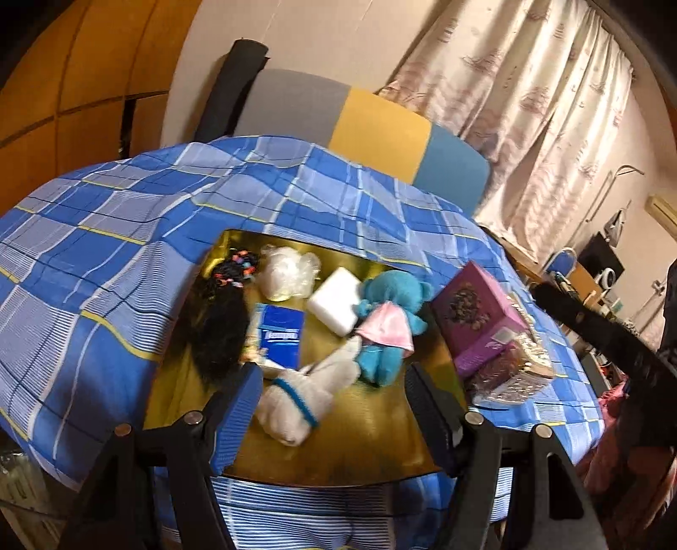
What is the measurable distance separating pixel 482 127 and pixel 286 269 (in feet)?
4.374

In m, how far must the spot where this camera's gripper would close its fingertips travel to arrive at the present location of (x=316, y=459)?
0.121

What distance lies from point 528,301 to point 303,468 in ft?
2.997

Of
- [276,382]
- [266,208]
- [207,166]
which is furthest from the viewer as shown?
[207,166]

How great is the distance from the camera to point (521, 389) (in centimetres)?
26.6

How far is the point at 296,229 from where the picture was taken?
0.456m

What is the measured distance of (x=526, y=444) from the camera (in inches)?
2.38

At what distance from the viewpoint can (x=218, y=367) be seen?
8.29 inches

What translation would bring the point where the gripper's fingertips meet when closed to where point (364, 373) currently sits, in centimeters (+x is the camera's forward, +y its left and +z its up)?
(12.7, -3.3, -4.5)

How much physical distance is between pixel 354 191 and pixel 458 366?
21.57 inches

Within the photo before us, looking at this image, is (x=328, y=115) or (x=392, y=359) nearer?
(x=392, y=359)

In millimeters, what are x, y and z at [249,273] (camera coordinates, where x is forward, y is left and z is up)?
(306, 101, 27)

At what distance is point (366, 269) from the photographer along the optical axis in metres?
0.372

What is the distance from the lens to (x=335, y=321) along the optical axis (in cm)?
28.9

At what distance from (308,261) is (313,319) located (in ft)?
0.224

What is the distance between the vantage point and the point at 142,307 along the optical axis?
232mm

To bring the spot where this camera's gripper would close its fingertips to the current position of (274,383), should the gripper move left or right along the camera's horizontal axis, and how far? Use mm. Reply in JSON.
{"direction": "left", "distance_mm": 47}

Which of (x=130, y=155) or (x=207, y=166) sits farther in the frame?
(x=130, y=155)

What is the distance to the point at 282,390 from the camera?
191 mm

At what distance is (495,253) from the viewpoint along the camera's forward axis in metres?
0.753

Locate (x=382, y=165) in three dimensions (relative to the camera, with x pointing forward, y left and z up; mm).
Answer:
(948, -201, 527)

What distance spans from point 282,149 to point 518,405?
863 millimetres

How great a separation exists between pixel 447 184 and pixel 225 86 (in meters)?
1.078

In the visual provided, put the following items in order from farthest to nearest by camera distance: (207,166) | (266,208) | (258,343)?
(207,166)
(266,208)
(258,343)

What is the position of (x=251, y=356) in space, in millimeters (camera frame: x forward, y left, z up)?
(218, 72, -54)

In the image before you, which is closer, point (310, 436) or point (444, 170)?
point (310, 436)

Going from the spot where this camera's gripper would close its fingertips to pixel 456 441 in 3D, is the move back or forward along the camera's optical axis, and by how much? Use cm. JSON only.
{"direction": "back", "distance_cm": 6.3}
